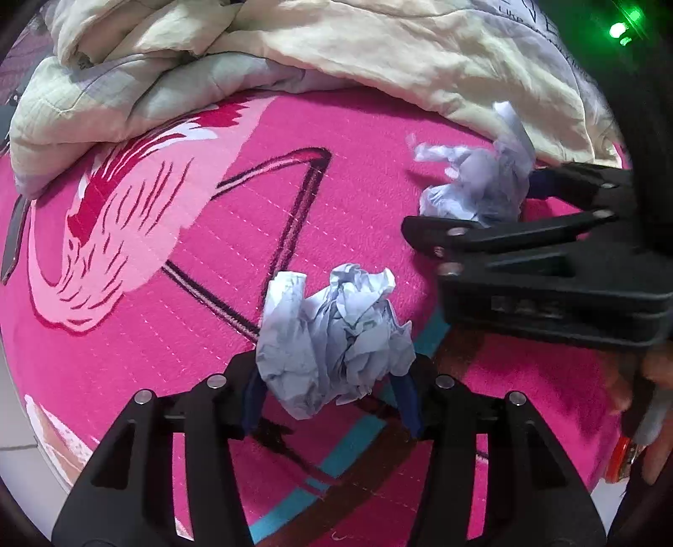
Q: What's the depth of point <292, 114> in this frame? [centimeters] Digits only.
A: 17.0
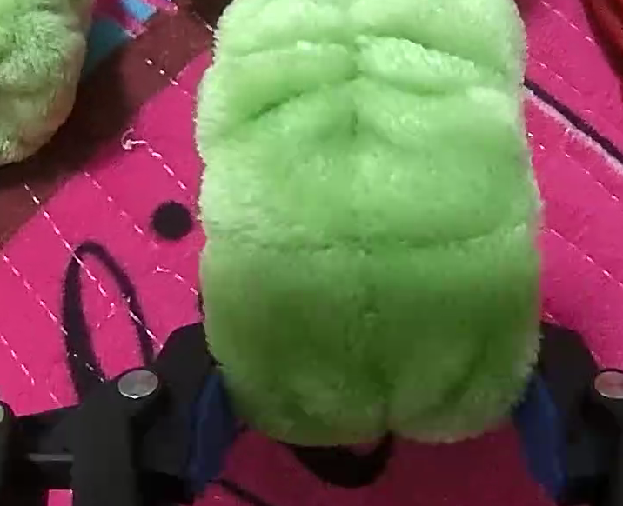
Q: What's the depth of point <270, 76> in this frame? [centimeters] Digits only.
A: 8.0
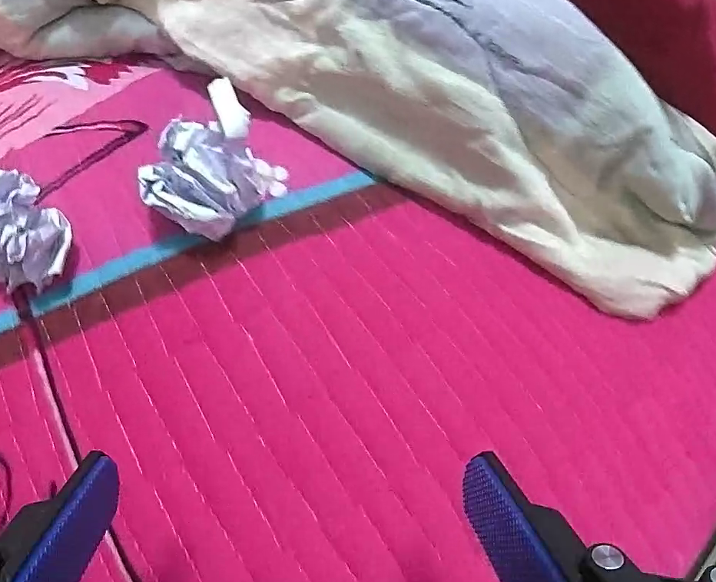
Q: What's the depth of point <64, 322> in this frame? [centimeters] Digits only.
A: 19.9
